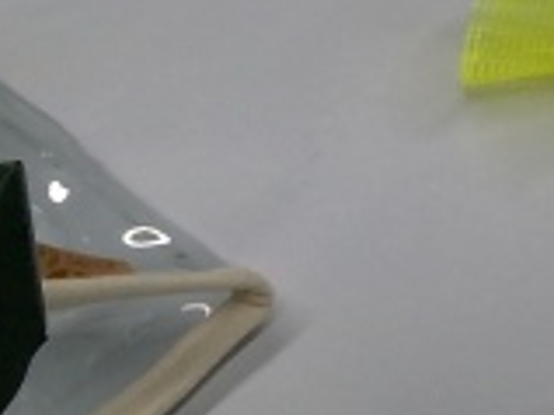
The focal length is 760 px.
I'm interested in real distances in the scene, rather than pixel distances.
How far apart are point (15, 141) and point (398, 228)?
0.132m

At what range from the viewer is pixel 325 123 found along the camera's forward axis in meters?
0.244

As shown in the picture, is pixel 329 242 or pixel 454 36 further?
pixel 454 36

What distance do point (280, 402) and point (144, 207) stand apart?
7.9 centimetres

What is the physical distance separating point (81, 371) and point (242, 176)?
0.248ft

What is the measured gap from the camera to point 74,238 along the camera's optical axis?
0.715ft

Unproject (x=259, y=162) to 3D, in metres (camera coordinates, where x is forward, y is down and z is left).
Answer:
(0.233, -0.014, 0.005)

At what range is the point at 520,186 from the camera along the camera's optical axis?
21.0 cm

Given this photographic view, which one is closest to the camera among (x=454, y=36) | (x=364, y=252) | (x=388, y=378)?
(x=388, y=378)

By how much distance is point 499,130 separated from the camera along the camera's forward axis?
0.229m

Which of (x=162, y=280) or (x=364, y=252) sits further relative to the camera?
(x=364, y=252)

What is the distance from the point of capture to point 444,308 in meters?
0.183

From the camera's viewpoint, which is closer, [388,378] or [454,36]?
[388,378]

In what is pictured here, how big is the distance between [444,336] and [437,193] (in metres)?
0.050

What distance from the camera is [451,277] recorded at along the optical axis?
190mm

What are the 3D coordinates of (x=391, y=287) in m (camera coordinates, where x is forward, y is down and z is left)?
(0.190, 0.020, -0.029)

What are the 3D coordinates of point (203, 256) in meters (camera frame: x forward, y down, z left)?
(0.204, 0.013, 0.019)

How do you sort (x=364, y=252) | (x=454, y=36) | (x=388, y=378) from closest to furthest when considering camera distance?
(x=388, y=378) < (x=364, y=252) < (x=454, y=36)

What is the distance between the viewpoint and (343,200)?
216 mm

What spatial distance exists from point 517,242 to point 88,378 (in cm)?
11.1

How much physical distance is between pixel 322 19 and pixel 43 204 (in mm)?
128

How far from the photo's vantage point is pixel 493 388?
165 millimetres

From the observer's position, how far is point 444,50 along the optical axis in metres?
0.266
